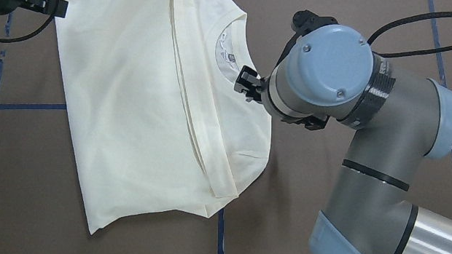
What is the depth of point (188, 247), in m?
0.814
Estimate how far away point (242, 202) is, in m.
0.833
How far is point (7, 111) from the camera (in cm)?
89.2
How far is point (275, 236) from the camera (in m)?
0.818
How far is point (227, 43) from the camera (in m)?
0.939
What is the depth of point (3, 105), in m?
0.894
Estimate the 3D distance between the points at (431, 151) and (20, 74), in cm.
72.1
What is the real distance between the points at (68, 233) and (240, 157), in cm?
30.7
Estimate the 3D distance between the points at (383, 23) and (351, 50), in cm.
53.8
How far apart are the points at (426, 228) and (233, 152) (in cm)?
40.9
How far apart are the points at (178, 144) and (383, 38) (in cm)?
43.1
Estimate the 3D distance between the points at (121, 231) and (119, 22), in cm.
39.0
